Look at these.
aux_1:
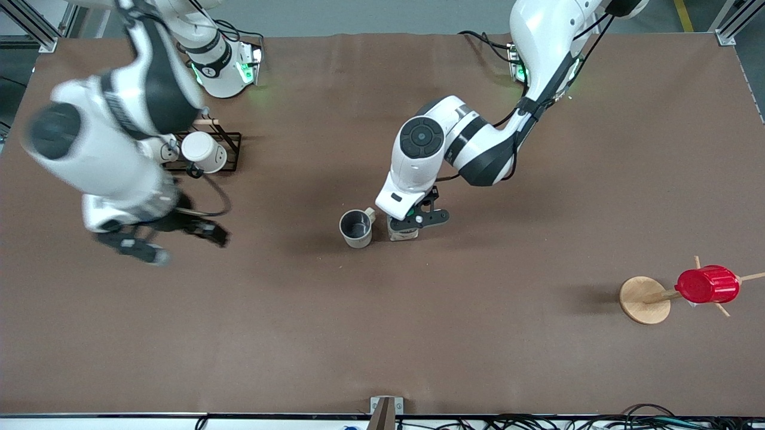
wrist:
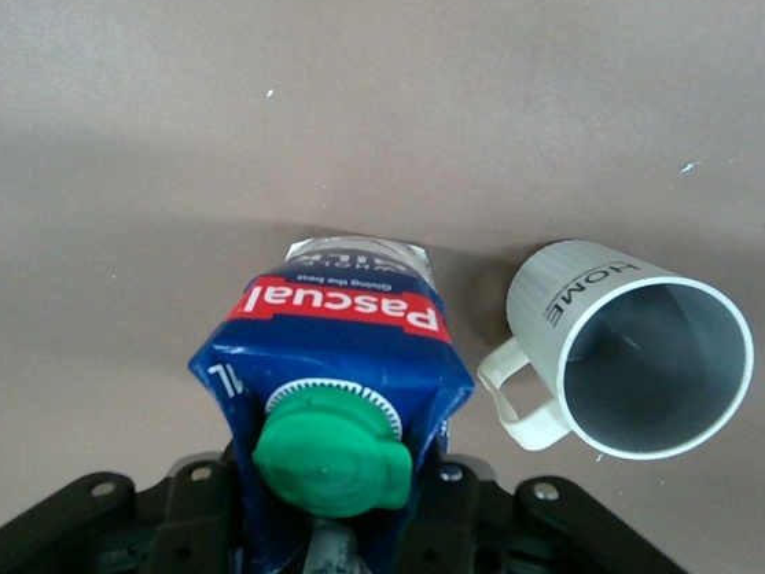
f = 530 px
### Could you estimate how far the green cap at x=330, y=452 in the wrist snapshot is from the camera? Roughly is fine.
Approx. 110 mm

